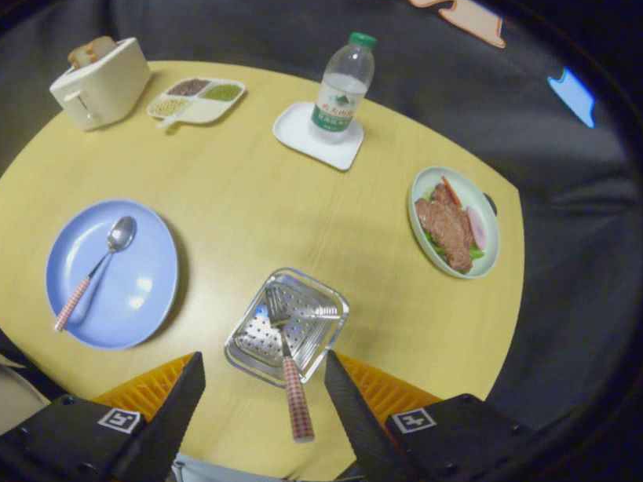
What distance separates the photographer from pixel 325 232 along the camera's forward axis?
33.4cm

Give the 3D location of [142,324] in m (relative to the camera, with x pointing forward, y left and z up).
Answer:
(0.223, 0.198, -0.107)

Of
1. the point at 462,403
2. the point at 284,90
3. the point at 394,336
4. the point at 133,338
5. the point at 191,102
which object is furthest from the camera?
the point at 284,90

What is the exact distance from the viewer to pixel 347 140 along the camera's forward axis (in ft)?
1.280

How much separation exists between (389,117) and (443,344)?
0.472 meters

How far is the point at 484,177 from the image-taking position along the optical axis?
472 millimetres

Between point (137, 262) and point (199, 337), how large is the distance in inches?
5.22

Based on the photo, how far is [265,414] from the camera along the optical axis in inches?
9.32

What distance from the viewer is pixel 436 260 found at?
33.6 centimetres

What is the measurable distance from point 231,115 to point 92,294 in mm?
388

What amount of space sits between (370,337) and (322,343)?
2.70 inches

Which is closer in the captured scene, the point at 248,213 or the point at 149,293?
the point at 149,293

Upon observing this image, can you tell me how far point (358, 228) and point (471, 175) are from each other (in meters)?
0.323

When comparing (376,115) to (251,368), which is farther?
(376,115)

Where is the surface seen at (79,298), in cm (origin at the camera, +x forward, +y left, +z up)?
(19.5, 28.1, -7.4)

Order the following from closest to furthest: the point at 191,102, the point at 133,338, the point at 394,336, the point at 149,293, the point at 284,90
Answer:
the point at 133,338 < the point at 149,293 < the point at 394,336 < the point at 191,102 < the point at 284,90

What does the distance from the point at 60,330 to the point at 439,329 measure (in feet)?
1.635

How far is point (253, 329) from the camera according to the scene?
260 mm

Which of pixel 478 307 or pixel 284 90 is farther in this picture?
pixel 284 90

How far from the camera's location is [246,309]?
0.278m

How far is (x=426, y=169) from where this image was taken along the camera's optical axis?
375 millimetres

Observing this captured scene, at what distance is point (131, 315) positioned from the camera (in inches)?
9.10

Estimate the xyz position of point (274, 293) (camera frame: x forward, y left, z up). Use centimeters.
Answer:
(27.6, 5.1, -6.7)
